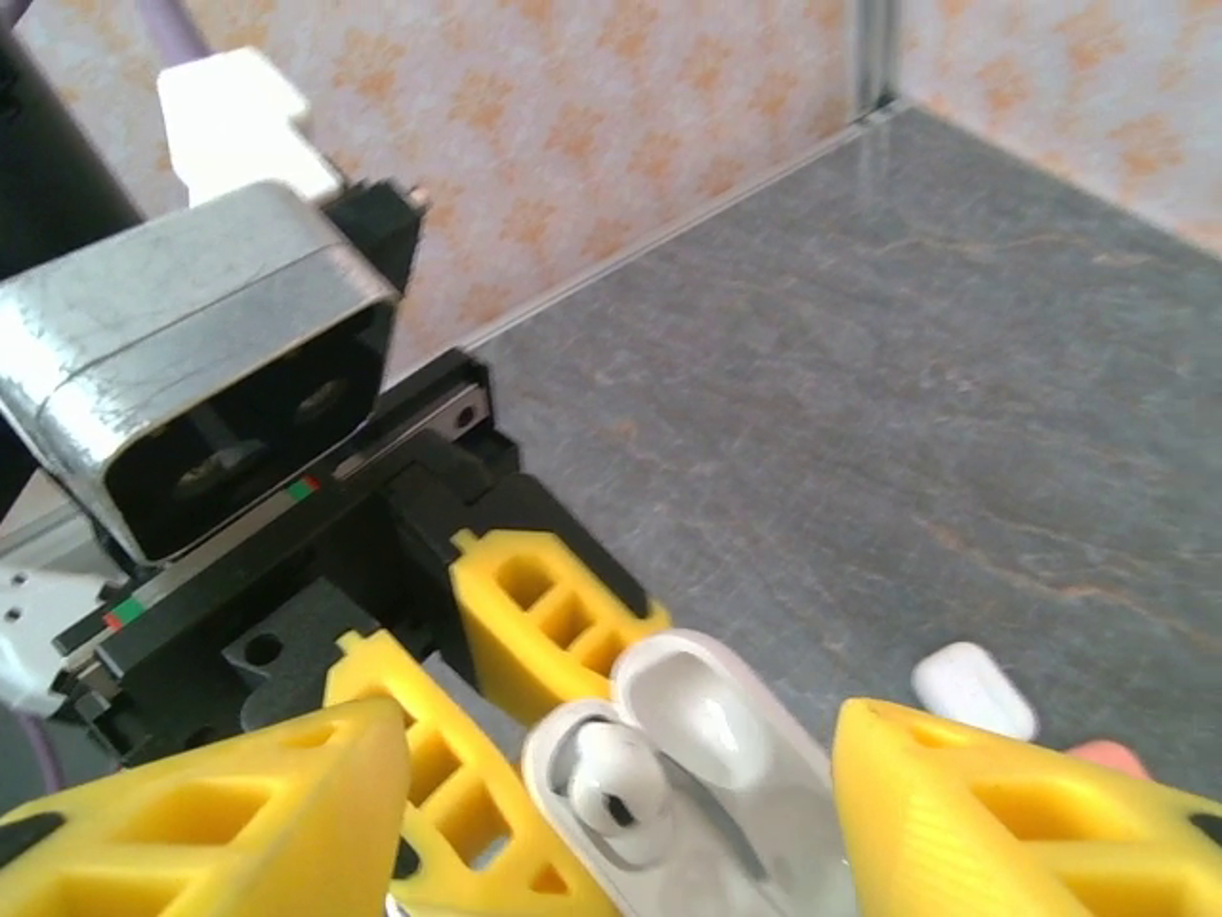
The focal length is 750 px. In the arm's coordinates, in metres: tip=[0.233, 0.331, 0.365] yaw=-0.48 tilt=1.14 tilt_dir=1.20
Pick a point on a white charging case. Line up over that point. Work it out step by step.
White charging case: pixel (697, 702)
Where the gripper would land: (666, 794)
Gap right in the image ≈ 0.006 m
Gap up in the image ≈ 0.015 m
Image right, in the arm's axes = (cos(yaw), sin(yaw)) = (cos(-0.48), sin(-0.48)) = (0.887, -0.462)
Image up, in the arm's axes = (-sin(yaw), cos(yaw)) = (0.462, 0.887)
Move = gap right × image right + gap up × image up = 0.006 × (0.887, -0.462) + 0.015 × (0.462, 0.887) = (0.012, 0.011) m
Target = tip + move = (0.233, 0.331) + (0.012, 0.011) = (0.245, 0.342) m
Length of the move = √(0.012² + 0.011²) = 0.016 m
Already lined up (within 0.02 m)? 0.016 < 0.02, so yes
